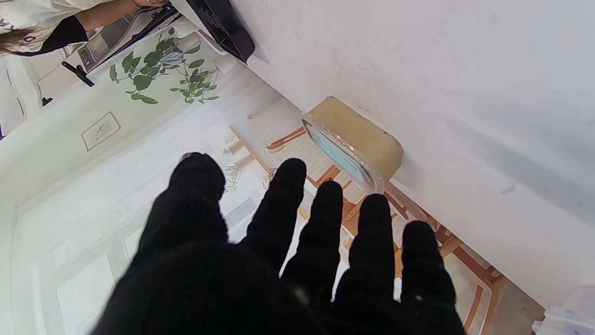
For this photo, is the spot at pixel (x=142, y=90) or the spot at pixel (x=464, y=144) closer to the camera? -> The spot at pixel (x=464, y=144).
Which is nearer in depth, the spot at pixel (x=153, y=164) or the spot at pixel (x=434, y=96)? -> The spot at pixel (x=434, y=96).
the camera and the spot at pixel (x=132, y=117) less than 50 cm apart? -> No.
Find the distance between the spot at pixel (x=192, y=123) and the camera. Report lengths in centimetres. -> 76.3 cm.
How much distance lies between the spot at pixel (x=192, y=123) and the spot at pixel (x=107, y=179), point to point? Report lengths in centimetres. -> 28.5 cm.
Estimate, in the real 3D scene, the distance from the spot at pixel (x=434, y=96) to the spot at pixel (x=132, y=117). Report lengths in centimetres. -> 90.1 cm.
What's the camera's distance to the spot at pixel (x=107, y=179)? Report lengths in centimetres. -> 72.2 cm.
